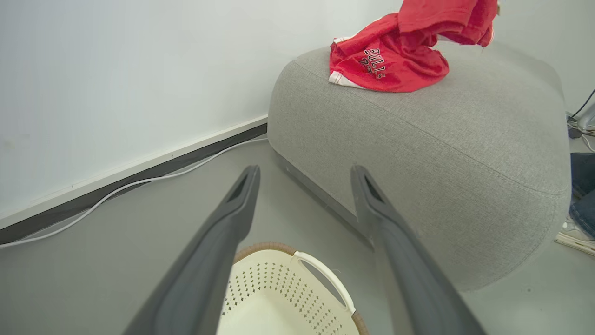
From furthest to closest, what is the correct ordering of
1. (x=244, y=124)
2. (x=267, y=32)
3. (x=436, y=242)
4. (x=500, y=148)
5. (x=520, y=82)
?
(x=244, y=124)
(x=267, y=32)
(x=520, y=82)
(x=436, y=242)
(x=500, y=148)

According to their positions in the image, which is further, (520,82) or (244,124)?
(244,124)

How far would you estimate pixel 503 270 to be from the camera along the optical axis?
11.51 inches

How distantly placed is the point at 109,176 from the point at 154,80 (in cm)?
21.7

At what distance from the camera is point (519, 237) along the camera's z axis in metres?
0.265

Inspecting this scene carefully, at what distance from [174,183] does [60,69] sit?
290 millimetres

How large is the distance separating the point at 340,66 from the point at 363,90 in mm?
56

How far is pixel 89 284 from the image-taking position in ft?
1.158

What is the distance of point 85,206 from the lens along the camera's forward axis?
0.440 m

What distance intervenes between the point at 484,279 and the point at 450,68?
0.359 metres

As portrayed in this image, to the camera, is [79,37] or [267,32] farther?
[267,32]

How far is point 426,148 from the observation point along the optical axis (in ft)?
1.015

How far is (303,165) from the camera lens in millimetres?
474

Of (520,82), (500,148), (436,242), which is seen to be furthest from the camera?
(520,82)

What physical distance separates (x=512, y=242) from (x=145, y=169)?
25.81 inches

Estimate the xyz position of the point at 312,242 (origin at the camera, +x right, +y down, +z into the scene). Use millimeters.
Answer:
(33, 172, 474)

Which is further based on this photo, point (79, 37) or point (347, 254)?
point (347, 254)

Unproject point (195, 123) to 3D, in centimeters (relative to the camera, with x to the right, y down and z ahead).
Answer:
(-24.3, -8.9, 54.3)

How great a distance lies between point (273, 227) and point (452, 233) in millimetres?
325

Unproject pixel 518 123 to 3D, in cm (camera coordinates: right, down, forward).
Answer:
(32.4, -5.5, 31.6)

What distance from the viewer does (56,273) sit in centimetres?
35.2

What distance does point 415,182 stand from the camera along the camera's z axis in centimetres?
32.1

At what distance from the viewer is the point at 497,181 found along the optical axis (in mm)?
269
